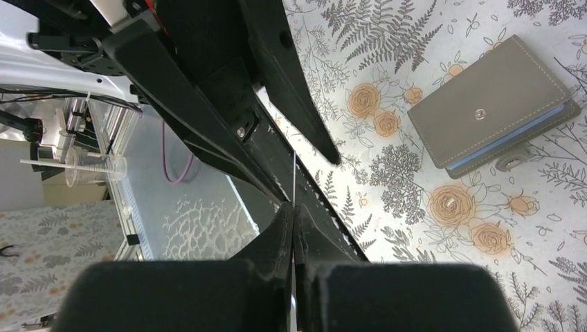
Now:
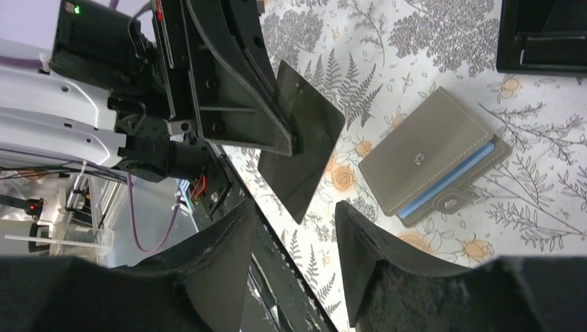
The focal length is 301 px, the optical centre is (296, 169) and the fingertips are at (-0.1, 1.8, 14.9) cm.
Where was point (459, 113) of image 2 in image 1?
[534, 67]
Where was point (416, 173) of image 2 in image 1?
[475, 129]
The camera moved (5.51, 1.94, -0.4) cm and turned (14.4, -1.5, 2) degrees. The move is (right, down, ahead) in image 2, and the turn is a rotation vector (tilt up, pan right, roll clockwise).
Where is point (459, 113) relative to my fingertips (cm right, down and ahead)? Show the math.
Same point in image 1: (534, 67)
Lens distortion: small
With the camera's turn undone = (534, 67) rotated by (-14.4, 1.5, -2) degrees = (531, 137)
Shift in x = 531 - 459 = 72 px
Pixels from centre = 531 - 296 = 235 px
Depth = (focal length × move right - pixels from centre × move ahead) / shift = (301 × 5.51 - 235 × (-0.4)) / 72 = (1658.51 - (-94)) / 72 = 1752.51 / 72 = 24.3 cm
Right of the camera ≈ 13.4 cm
Down from the camera ≈ -4.6 cm
From the fingertips = (right, down, depth) - fingertips = (13.4, -4.6, 24.3) - (-0.1, 1.8, 14.9) = (13.5, -6.4, 9.4) cm
Between the fingers? no
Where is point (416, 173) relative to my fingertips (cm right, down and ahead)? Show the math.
Same point in image 1: (475, 129)
Lens distortion: small
With the camera's turn undone = (475, 129) rotated by (-14.4, 1.5, -2) degrees = (485, 199)
Shift in x = 485 - 416 = 69 px
Pixels from centre = 485 - 296 = 189 px
Depth = (focal length × move right - pixels from centre × move ahead) / shift = (301 × 5.51 - 189 × (-0.4)) / 69 = (1658.51 - (-75.6)) / 69 = 1734.11 / 69 = 25.1 cm
Right of the camera = (x - centre x) × depth / focal length = (416 - 296) × 25.1 / 301 = 10.0 cm
Down from the camera = (y - centre y) × depth / focal length = (173 - 169) × 25.1 / 301 = 0.3 cm
From the fingertips = (right, down, depth) - fingertips = (10.0, 0.3, 25.1) - (-0.1, 1.8, 14.9) = (10.1, -1.5, 10.2) cm
Between the fingers? no
